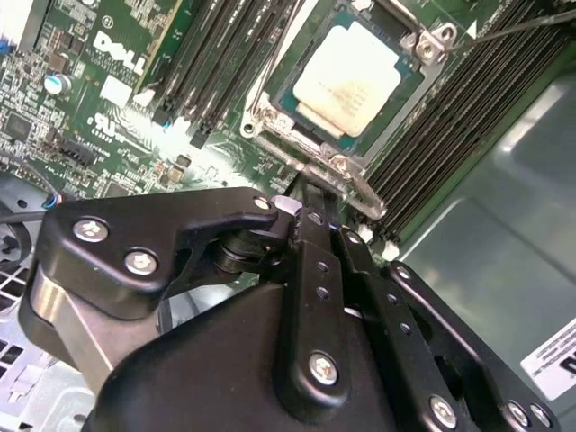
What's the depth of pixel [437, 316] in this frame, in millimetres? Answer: 108 mm
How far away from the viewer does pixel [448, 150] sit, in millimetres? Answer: 199 mm
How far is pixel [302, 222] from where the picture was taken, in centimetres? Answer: 12.3 cm
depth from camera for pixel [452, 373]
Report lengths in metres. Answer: 0.101 m
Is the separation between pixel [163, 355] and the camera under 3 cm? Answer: no
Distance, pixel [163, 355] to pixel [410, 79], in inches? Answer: 6.9 in
